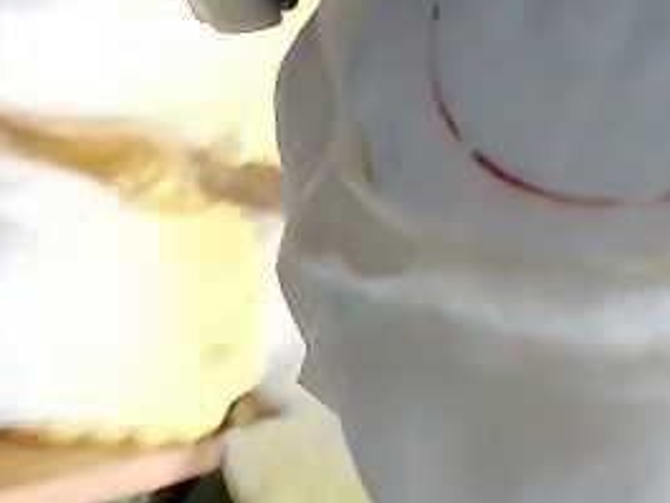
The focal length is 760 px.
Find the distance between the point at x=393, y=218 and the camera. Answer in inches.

Approximately 2.8 inches.

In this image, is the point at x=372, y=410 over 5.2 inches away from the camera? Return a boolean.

False

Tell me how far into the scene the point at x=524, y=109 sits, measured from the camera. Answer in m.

Somewhere near 0.061 meters.

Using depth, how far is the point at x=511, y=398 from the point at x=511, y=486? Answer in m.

The distance is about 0.007 meters.

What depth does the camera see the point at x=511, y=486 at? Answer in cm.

Depth: 6.3 centimeters.

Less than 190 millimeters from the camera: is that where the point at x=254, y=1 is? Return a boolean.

True

